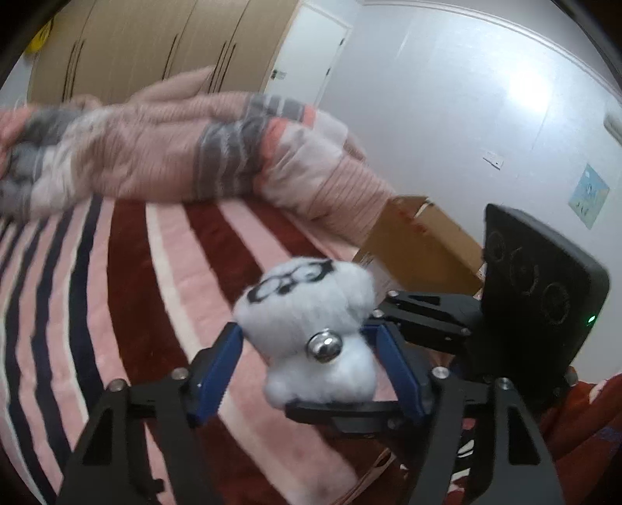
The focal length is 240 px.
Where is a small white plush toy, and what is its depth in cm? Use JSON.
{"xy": [303, 316], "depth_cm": 9.8}
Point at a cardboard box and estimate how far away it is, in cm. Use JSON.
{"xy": [415, 249], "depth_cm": 25.8}
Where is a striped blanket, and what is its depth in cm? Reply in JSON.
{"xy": [109, 290], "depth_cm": 22.9}
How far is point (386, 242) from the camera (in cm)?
28.6
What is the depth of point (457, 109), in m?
1.46
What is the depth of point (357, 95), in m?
2.20
